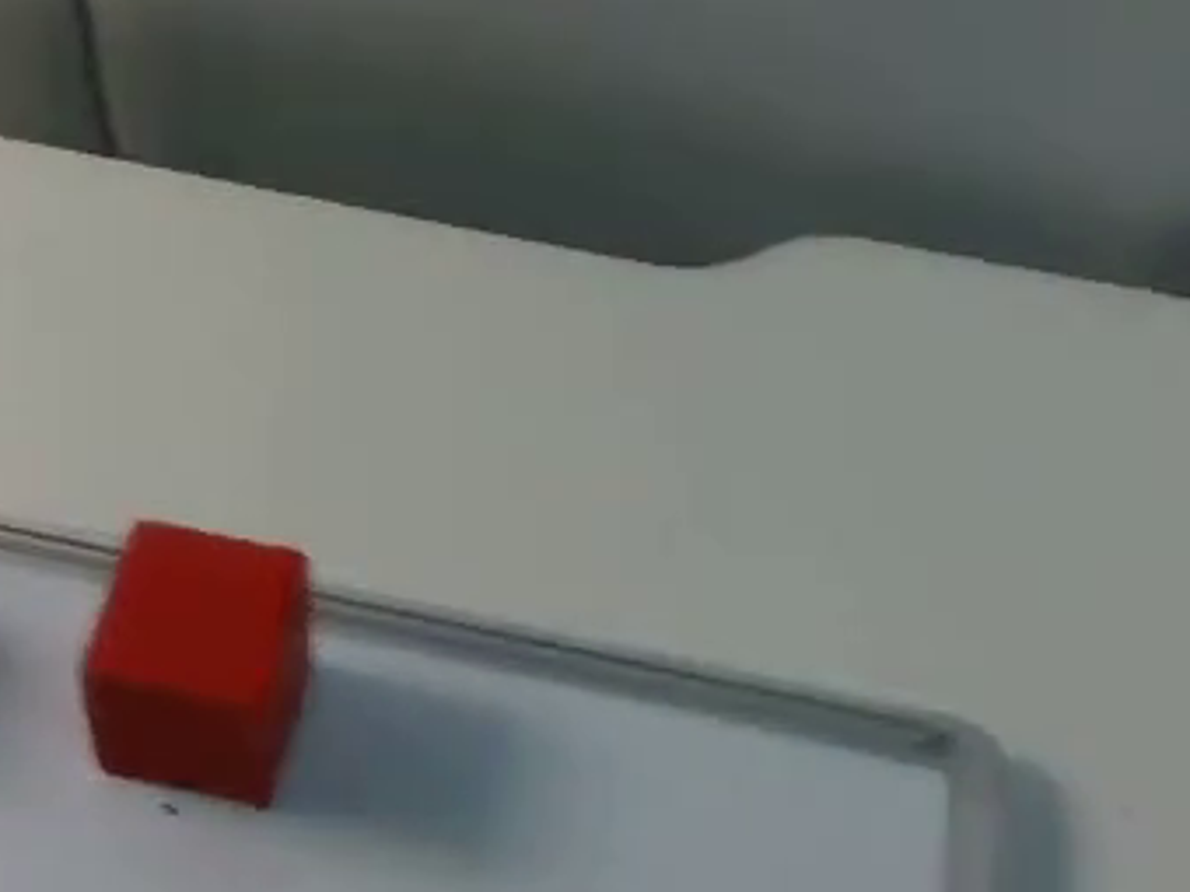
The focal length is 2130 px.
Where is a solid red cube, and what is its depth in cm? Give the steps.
Position in the image: (194, 673)
Endpoints: (170, 786), (224, 537)
Apparent span = √((224 - 170)² + (786 - 537)²) = 255 px
Real span ≈ 6.9 cm
Distance from the camera = focal length · real span / apparent span = 2130 · 6.9 / 255 = 57.6 cm
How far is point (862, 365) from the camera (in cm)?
67.7
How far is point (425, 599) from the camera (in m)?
0.620
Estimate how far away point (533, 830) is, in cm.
57.0
